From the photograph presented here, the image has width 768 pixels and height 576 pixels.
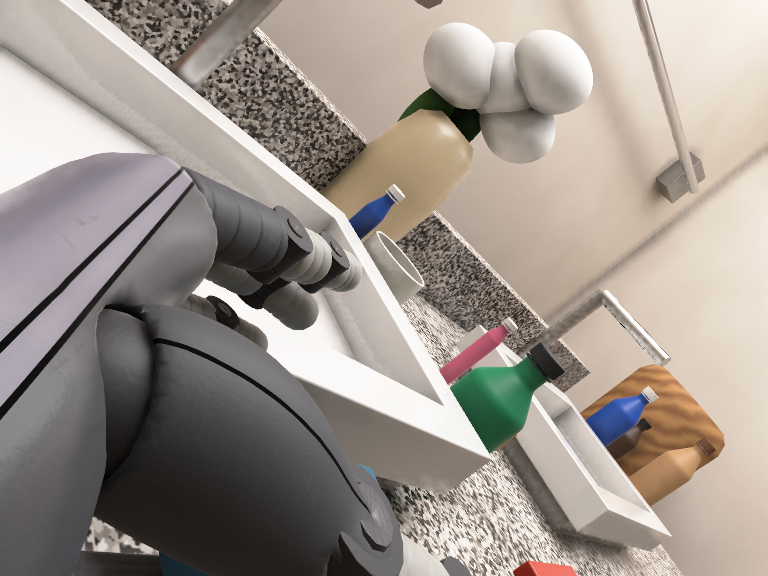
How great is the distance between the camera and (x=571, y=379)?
1734mm

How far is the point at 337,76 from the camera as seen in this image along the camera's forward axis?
116.2 centimetres

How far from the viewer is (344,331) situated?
55.0cm

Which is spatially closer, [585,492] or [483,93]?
[585,492]

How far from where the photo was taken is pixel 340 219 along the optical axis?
0.628 m

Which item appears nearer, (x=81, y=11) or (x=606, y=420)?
(x=81, y=11)

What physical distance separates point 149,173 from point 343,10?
1081 mm

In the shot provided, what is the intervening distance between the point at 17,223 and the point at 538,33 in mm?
822

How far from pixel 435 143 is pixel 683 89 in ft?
3.615

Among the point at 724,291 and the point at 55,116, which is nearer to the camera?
the point at 55,116

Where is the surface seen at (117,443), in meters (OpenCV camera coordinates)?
(-0.031, 0.018, 0.071)

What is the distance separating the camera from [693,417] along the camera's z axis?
137.4 cm

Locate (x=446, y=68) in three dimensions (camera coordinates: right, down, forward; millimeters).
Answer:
(83, -290, 804)

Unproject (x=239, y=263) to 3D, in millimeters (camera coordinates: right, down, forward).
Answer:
(-36, -6, 150)

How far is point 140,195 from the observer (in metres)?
0.098

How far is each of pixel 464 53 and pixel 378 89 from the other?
45.0 centimetres

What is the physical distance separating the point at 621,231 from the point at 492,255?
49.6cm

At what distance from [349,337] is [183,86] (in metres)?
0.249

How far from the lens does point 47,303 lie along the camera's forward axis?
6.5 centimetres

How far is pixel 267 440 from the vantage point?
8.0 centimetres

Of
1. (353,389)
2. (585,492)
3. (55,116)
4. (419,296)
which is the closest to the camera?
(353,389)

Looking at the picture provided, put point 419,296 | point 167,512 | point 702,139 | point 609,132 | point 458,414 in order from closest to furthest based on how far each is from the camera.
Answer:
point 167,512 < point 458,414 < point 419,296 < point 609,132 < point 702,139

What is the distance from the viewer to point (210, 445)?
75 mm
